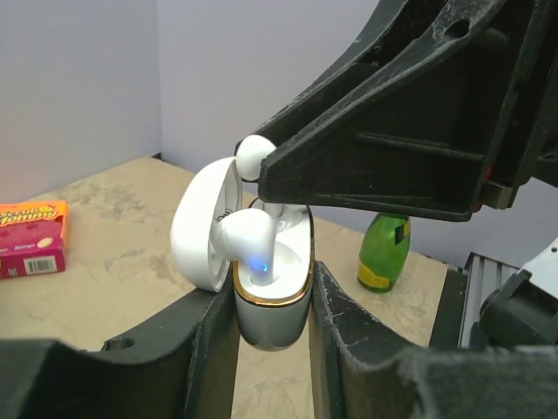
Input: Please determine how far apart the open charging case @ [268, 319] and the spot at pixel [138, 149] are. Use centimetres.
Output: Roughly 88.6 cm
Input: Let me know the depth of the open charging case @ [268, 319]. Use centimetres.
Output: Roughly 10.5 cm
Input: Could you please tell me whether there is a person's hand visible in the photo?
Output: No, none is visible.
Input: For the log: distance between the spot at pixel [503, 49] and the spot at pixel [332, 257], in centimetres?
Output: Roughly 55.2 cm
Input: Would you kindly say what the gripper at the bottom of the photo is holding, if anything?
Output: A small white, open case-like object.
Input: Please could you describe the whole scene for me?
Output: Black gripper fingers at the bottom hold a small white, open case-like object with a gold rim and a blue light, while another black gripper reaches in from the upper right to touch it. Behind them is a beige tabletop with a red and orange package on the left and a green bottle-like object on the right. Plain pale grey panels or walls stand in the background.
